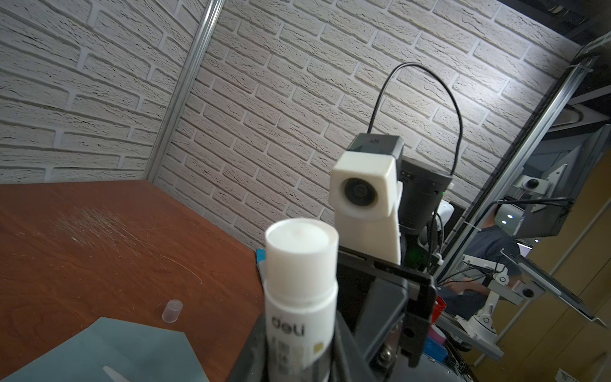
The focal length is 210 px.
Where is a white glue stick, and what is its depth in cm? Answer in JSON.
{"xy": [300, 287], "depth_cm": 6.3}
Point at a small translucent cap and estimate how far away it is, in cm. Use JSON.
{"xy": [172, 309], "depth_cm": 37.0}
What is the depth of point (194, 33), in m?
0.712
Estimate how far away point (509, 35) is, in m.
0.594
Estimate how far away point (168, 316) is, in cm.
37.1
